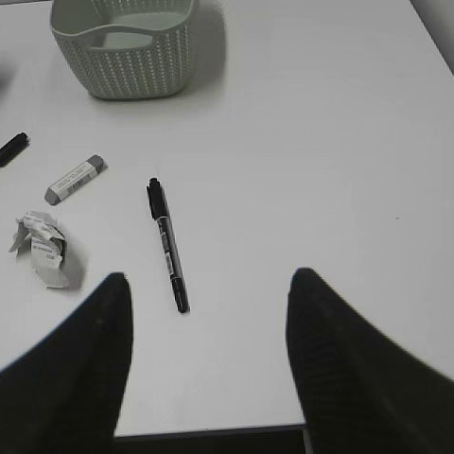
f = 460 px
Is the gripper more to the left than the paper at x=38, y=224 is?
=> no
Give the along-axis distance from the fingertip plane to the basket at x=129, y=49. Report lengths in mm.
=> The basket at x=129, y=49: 386 millimetres.
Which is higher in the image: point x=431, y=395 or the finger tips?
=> The finger tips are higher in the image.
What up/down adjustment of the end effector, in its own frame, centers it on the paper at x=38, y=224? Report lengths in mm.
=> It's 93 millimetres down.
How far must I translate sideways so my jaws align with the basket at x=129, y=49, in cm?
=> Best guess: 7.4 centimetres left.
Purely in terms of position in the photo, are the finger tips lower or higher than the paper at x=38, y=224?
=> The finger tips are lower in the photo.
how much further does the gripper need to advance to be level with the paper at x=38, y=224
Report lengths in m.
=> 0.241 metres in the pointing direction.
